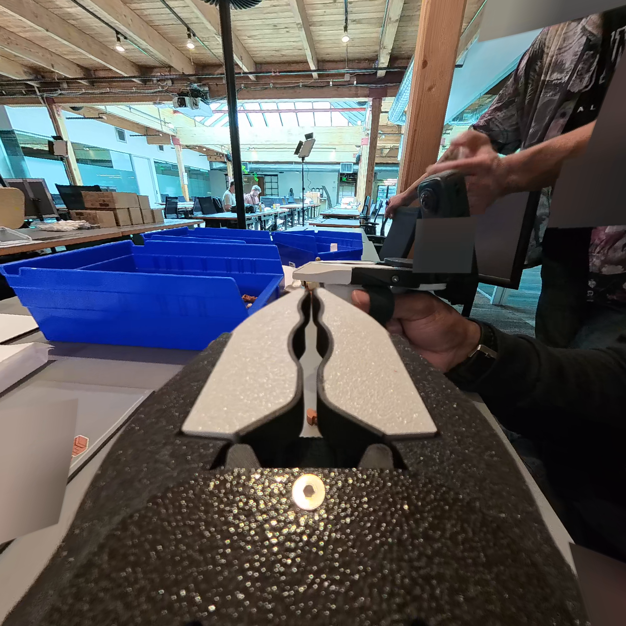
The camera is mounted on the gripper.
**Question:** Depth comparison between pixel column 208, row 364 and pixel column 314, row 413: which is farther?
**Answer:** pixel column 314, row 413

**Question:** Pixel column 392, row 242 — depth?
**Answer:** 1.14 meters

**Question:** Pixel column 522, row 300 nearer to the lens than pixel column 484, row 73? True or false?
**Answer:** true

